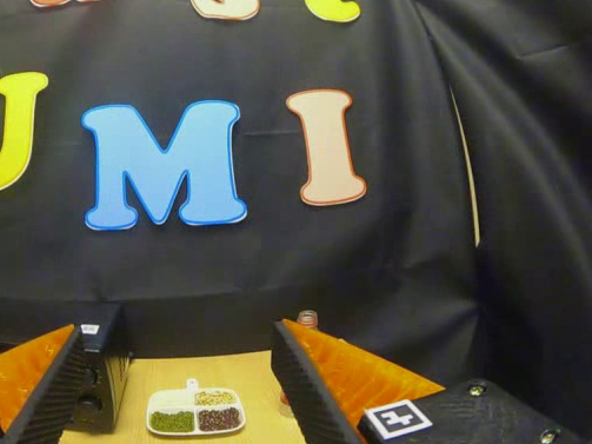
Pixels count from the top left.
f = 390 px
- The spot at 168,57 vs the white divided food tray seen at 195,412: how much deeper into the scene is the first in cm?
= 18.2
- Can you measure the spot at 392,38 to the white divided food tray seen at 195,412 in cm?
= 106.7
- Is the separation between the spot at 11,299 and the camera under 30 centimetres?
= No
